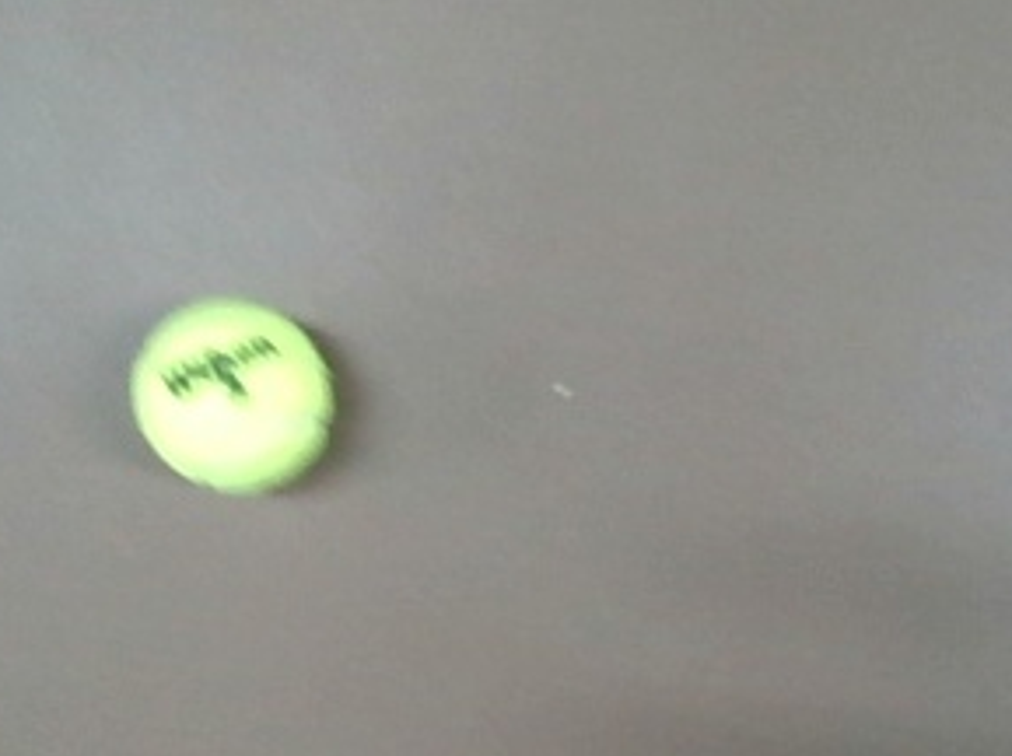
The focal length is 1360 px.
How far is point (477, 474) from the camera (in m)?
0.535
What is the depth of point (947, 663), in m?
0.544
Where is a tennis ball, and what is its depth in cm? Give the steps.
Pixel: (232, 390)
Edges: (131, 395), (330, 395)
Size in pixels = 330 - 131 = 199 px
True size ≈ 7.0 cm
Depth = focal length · true size / size in pixels = 1360 · 7.0 / 199 = 47.8 cm
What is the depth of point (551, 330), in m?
0.531
